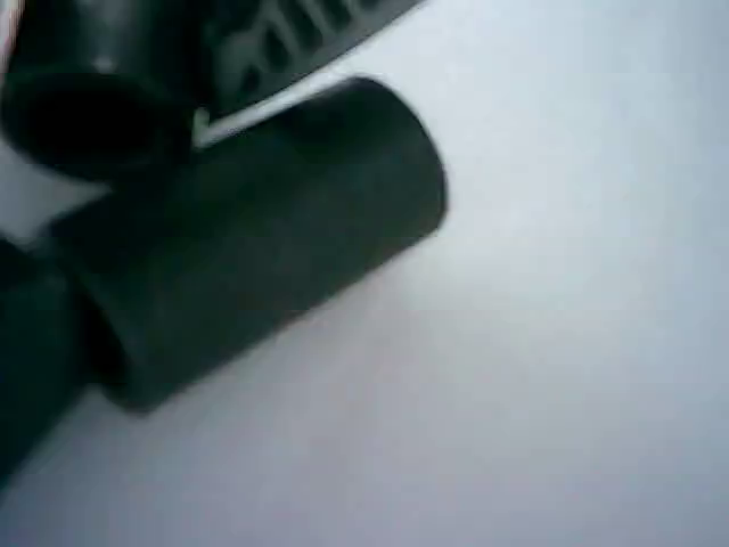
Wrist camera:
For the log: distance between the point at column 568, row 332 and the point at column 460, row 170? (Unit: centimetres)
Answer: 5.5 cm
What depth would a depth sensor at the camera report for the point at column 460, row 170? (Unit: centimetres)
Answer: 12.4 cm
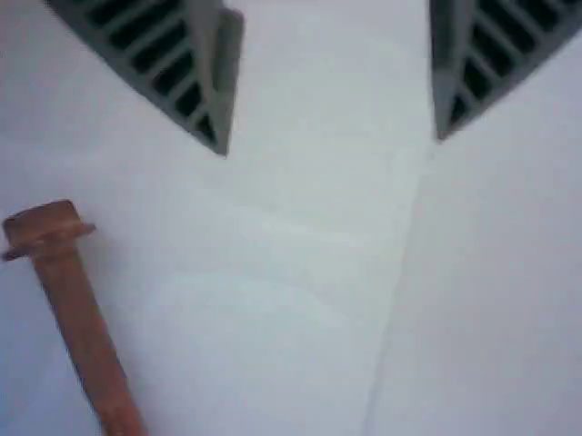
For the log: distance between the point at column 496, row 389 and the point at column 572, row 211? (Unit: centimetres)
Answer: 10.1 cm
What depth would a depth sensor at the camera report for the point at column 480, row 325? (Unit: centimetres)
Answer: 21.8 cm
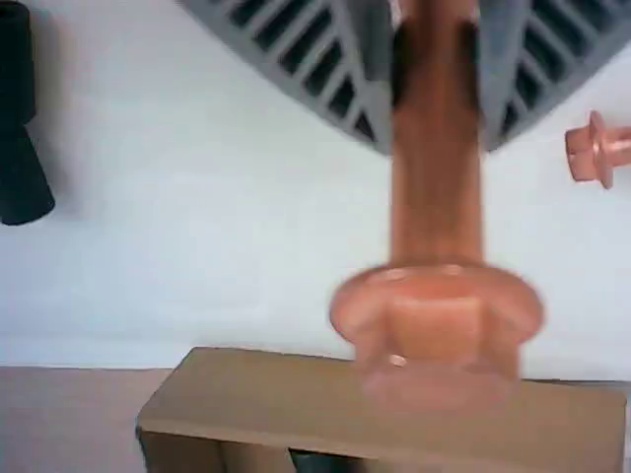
For the log: distance between the point at column 432, row 73 and the point at column 456, row 71? (Unit: centimetres)
Answer: 0.5 cm
What depth would a depth sensor at the camera report for the point at column 432, row 73? (Unit: centimetres)
Answer: 8.2 cm
